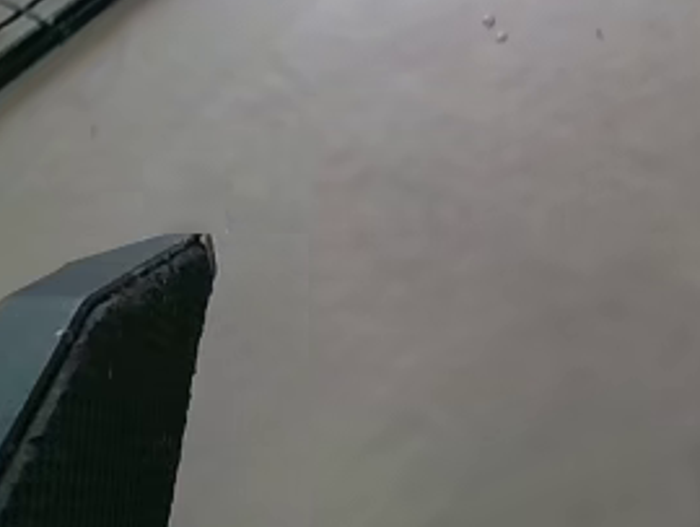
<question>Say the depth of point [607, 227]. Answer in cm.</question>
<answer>15.1</answer>
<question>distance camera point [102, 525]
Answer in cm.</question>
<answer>7.5</answer>
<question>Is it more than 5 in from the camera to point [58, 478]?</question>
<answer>no</answer>
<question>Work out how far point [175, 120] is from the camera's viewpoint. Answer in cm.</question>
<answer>16.5</answer>
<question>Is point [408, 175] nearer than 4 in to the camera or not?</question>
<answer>no</answer>
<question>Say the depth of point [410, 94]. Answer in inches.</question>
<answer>6.6</answer>
